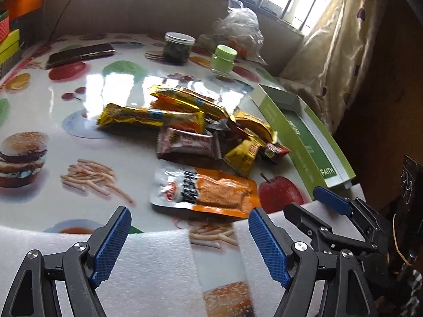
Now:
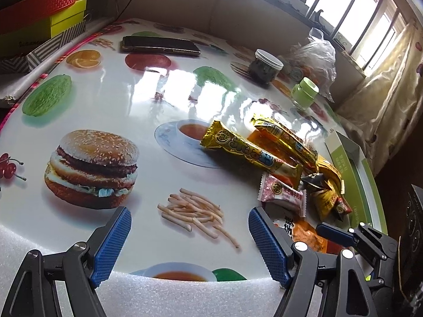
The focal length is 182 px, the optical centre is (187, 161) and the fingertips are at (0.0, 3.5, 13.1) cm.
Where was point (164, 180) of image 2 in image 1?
[66, 155]
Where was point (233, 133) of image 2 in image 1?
[123, 106]
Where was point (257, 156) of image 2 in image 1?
[145, 115]
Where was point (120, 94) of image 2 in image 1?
[44, 101]
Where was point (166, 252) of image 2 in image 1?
[65, 211]
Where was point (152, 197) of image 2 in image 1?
[56, 170]
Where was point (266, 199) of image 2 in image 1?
[164, 150]
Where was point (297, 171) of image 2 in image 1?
[197, 118]
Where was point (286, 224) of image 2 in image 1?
[185, 177]
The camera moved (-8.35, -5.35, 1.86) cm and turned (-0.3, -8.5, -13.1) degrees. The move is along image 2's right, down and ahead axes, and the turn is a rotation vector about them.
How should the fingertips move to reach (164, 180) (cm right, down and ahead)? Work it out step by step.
In image 1: (66, 155)
Lens distortion: too large to triangulate
Depth by eye ~ 17.1 cm
Right of the camera = (x - centre x) * depth / focal length = (164 - 187) * 17.1 / 182 = -2.2 cm
Down from the camera = (y - centre y) * depth / focal length = (180 - 161) * 17.1 / 182 = 1.8 cm
Offset = (right, down, depth) - fingertips = (-2.2, 1.8, 17.1) - (0.0, 3.5, 13.1) = (-2.2, -1.7, 4.0) cm
Between the fingers? no
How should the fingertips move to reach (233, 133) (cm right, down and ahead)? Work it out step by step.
In image 1: (123, 106)
Lens distortion: too large to triangulate
Depth by eye ~ 19.4 cm
Right of the camera ~ 5.1 cm
Down from the camera ~ -3.0 cm
Offset = (right, down, depth) - fingertips = (5.1, -3.0, 19.4) - (0.0, 3.5, 13.1) = (5.1, -6.5, 6.3) cm
Between the fingers? no
